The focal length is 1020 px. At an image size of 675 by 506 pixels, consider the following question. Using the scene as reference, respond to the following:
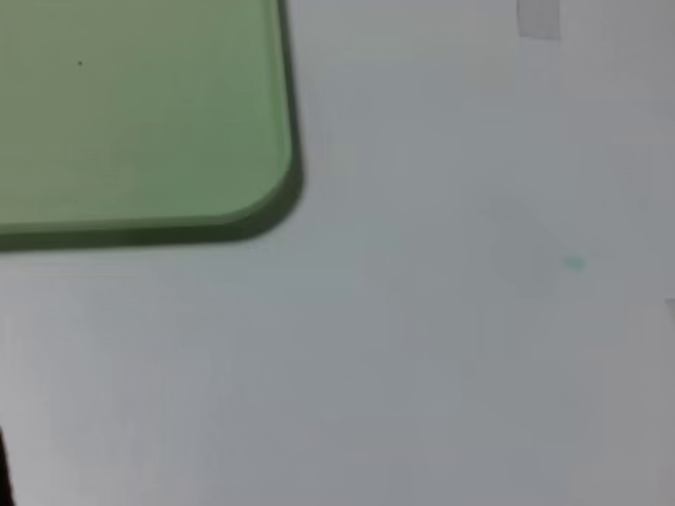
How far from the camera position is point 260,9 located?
1.502 ft

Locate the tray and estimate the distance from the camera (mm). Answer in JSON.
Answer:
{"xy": [39, 22], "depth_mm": 442}

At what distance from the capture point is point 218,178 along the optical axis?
1.349 feet

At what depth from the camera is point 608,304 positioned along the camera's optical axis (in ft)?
1.32

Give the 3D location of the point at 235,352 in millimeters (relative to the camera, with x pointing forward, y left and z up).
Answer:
(377, 38, -37)

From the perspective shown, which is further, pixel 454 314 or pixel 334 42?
pixel 334 42

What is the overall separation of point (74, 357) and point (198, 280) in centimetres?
5.3

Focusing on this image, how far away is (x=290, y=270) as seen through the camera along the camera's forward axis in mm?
396

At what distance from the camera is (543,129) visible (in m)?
0.44

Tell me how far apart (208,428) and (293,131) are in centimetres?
13.4

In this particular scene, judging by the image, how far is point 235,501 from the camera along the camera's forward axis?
350mm

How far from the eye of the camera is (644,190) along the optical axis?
43.1 centimetres

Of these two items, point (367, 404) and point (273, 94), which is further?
point (273, 94)

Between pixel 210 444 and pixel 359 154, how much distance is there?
0.452 ft

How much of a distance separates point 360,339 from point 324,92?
11.7 cm

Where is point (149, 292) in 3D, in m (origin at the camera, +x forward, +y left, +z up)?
(0.386, 0.071, -0.015)

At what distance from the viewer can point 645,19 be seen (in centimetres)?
48.1
